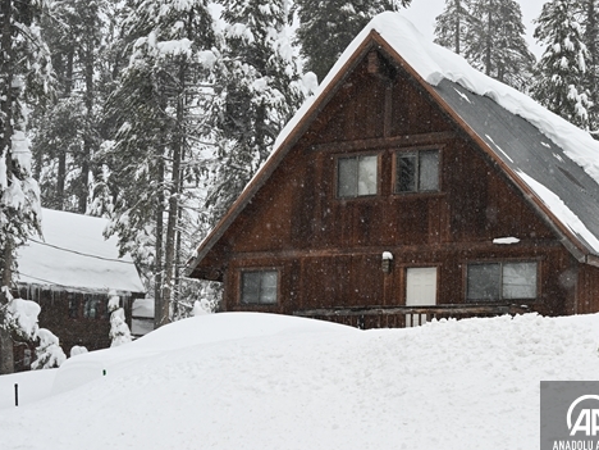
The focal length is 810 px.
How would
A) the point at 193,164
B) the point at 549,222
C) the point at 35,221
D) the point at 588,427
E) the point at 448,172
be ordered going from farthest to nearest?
the point at 193,164 > the point at 35,221 > the point at 448,172 > the point at 549,222 > the point at 588,427

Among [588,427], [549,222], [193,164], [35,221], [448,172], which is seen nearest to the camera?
[588,427]

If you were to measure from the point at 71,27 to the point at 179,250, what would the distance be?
69.4 feet

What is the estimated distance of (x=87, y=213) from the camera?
5019cm

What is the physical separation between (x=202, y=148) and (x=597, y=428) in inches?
923

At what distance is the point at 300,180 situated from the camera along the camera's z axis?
1879 centimetres

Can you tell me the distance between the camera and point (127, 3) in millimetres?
44552

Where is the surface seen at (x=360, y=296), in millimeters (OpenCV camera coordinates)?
(1339, 1569, 17595)

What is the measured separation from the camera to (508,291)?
51.6 feet

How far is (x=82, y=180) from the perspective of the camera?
50895 mm

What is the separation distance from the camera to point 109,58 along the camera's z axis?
152 feet

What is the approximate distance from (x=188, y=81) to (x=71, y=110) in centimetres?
1848

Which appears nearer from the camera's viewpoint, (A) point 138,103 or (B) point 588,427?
(B) point 588,427

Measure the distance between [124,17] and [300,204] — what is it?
90.3ft

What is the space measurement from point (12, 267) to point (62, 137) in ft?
72.1

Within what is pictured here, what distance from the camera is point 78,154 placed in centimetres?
4857

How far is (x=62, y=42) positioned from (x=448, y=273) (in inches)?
1459

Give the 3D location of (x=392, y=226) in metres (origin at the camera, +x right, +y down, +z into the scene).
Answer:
(2.01, 0.03, 17.36)

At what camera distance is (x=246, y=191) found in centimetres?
1863

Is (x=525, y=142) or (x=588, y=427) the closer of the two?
(x=588, y=427)

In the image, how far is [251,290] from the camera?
19.3 meters

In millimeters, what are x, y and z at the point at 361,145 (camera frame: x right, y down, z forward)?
(1400, -1736, 17977)

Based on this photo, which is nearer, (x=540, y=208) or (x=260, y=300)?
(x=540, y=208)
